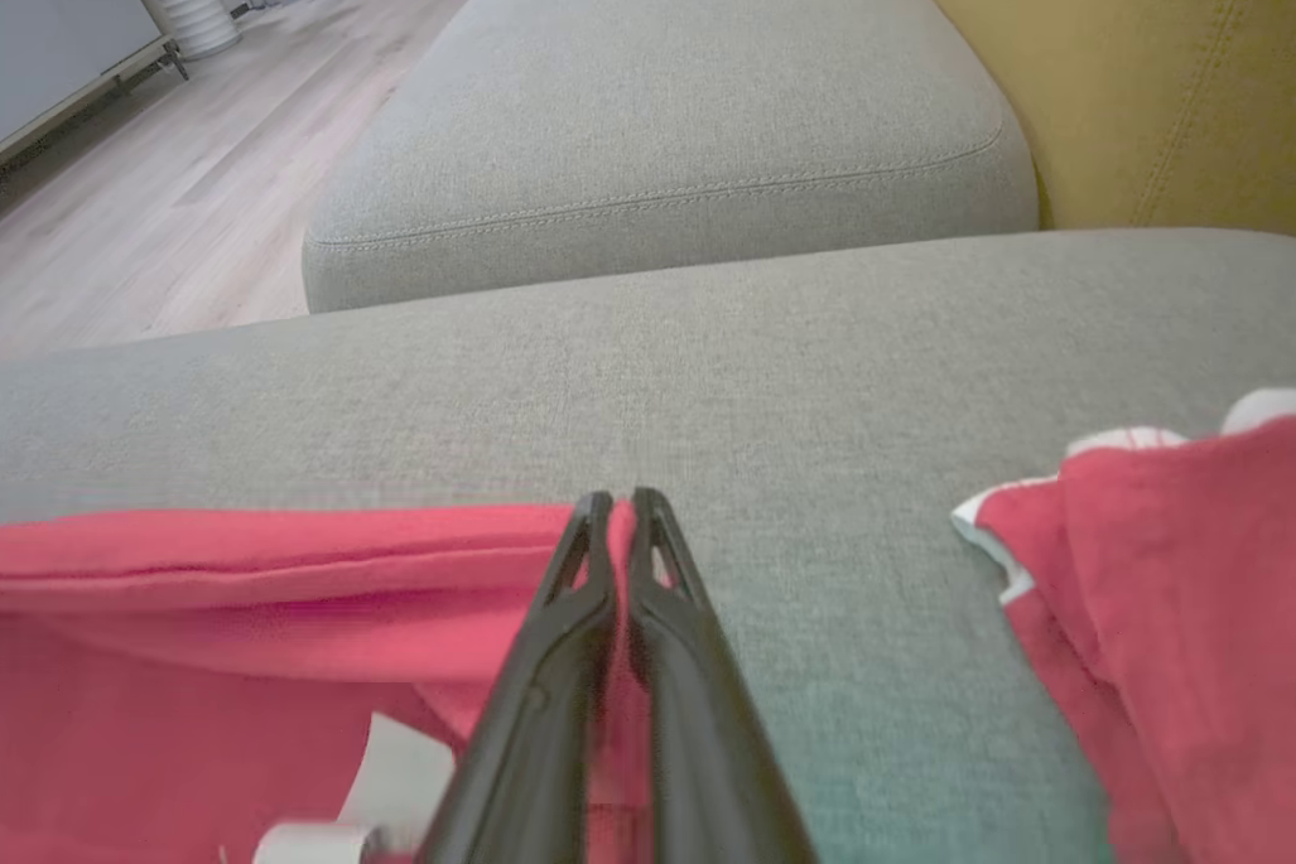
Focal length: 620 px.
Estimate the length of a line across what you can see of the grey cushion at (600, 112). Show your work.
Actual size: about 48.5 cm
Edge pixels: (360, 140), (982, 68)
Size in the image = sqrt((982 - 360)^2 + (140 - 68)^2) = 626 px
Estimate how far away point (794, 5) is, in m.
0.521
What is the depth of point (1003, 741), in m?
0.133
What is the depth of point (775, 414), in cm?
20.7
